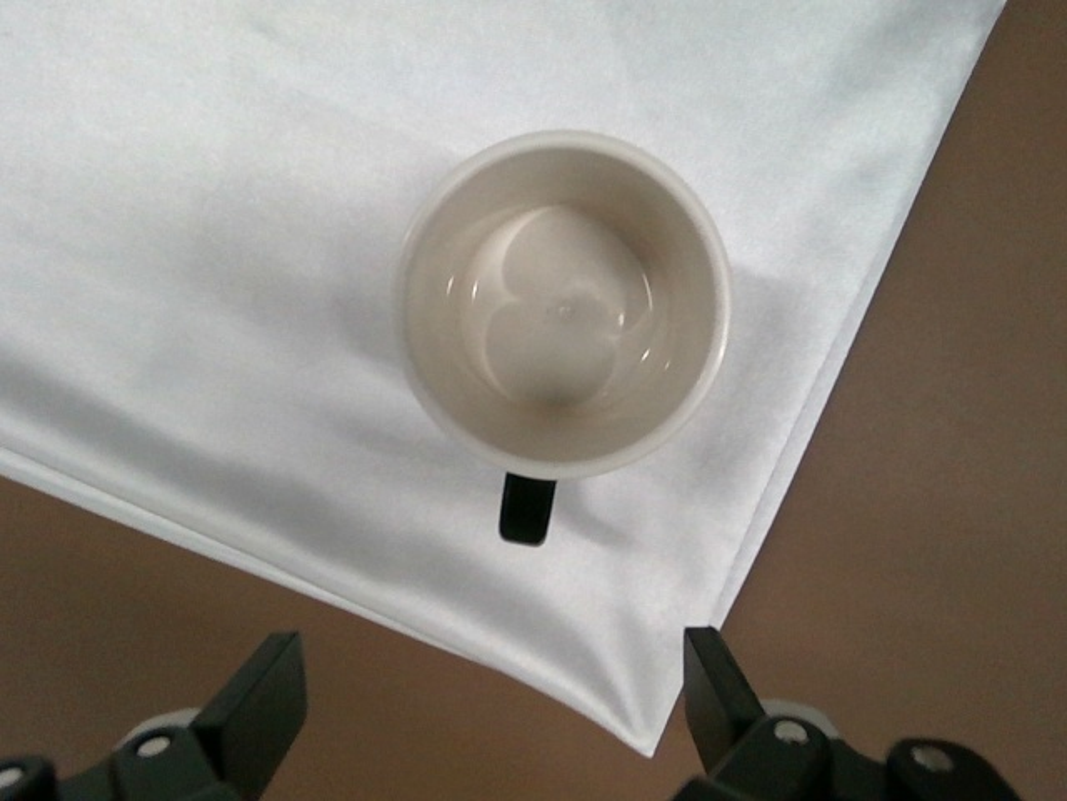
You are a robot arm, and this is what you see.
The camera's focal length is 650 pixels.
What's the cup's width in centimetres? 10 centimeters.
